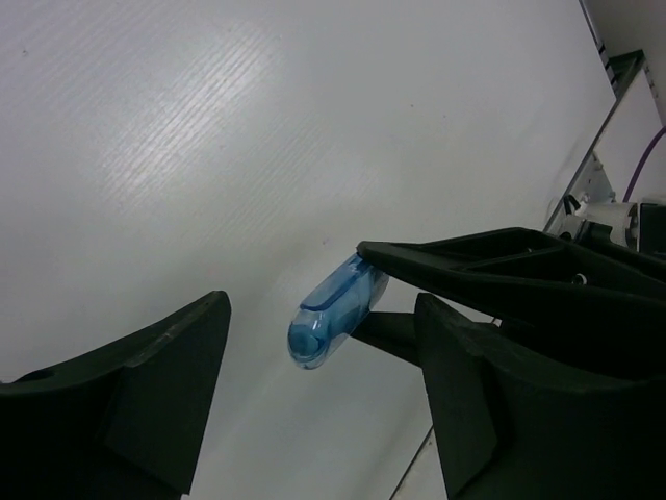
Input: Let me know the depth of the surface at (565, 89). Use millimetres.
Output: Estimated at 559 millimetres.
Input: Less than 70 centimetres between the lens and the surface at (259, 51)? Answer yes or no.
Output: yes
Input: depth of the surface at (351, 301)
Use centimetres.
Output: Depth: 14.2 centimetres.
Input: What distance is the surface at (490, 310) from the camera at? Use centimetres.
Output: It's about 13.2 centimetres away.
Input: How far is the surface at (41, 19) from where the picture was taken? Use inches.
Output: 9.9 inches.
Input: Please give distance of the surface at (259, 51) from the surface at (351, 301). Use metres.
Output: Close to 0.268 metres.
